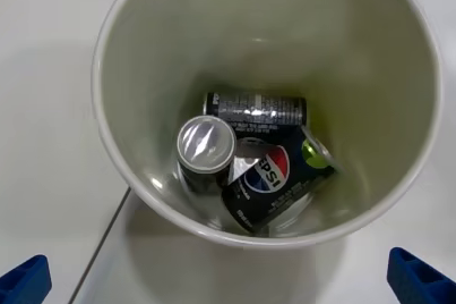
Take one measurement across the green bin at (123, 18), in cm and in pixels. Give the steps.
Real size ≈ 20.3 cm
Edges: (93, 87), (439, 87)
Size in the image = 439 - 93 = 346 px
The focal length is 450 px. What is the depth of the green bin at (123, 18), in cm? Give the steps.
Depth = focal length · real size / size in the image = 450 · 20.3 / 346 = 26.4 cm
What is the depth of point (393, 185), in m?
0.260
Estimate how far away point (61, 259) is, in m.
0.449
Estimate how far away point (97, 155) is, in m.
0.479
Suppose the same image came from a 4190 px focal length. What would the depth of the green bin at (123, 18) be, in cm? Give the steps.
Depth = focal length · real size / size in the image = 4190 · 20.3 / 346 = 245.8 cm
